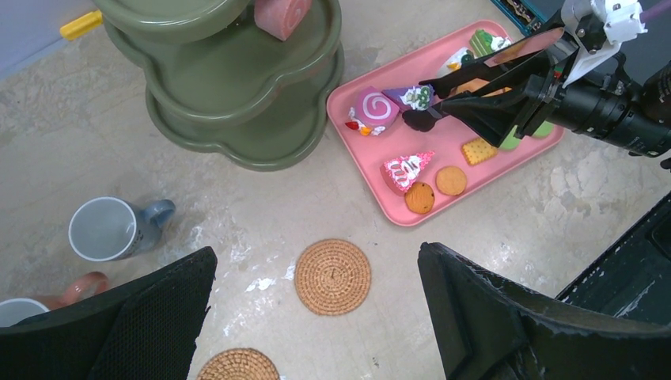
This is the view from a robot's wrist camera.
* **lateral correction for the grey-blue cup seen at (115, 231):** left
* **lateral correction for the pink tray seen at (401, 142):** right
